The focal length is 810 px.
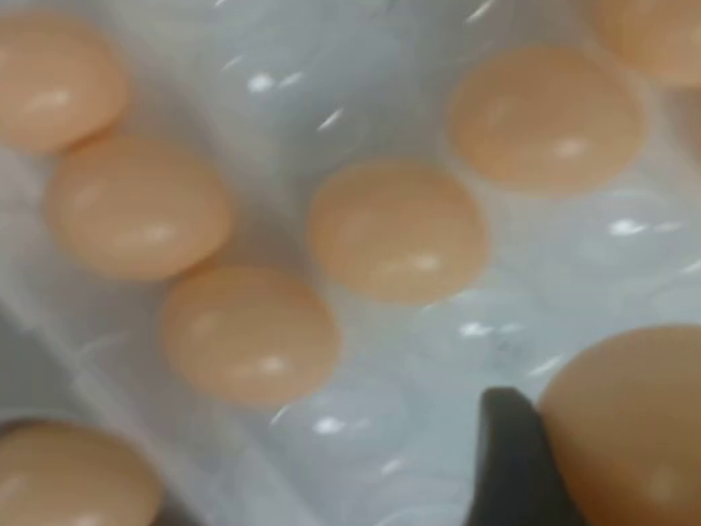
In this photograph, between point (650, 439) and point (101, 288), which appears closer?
point (650, 439)

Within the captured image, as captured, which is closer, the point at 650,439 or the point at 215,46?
the point at 650,439

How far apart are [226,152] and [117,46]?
43mm

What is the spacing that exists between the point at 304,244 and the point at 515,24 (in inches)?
3.50

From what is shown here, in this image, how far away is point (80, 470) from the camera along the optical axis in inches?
9.07

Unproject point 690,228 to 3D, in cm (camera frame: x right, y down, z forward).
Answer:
(10.2, -1.0, 24.5)

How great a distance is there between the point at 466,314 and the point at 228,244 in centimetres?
7.7

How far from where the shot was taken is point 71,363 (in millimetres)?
248

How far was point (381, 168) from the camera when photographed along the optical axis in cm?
22.3

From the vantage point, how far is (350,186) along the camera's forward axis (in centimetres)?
22.1

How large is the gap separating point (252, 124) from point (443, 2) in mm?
68

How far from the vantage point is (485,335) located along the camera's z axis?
252mm

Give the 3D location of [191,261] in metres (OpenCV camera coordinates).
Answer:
(-0.047, 0.000, 0.241)

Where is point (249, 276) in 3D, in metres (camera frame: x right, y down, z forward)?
(-0.029, 0.004, 0.237)

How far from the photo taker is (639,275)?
0.25 meters

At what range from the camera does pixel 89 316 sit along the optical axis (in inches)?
9.78

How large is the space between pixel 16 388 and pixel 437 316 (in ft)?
0.42

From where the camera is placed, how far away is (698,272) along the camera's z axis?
24.7cm

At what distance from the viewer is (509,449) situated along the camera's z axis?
0.09 m

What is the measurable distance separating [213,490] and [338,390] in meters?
0.05
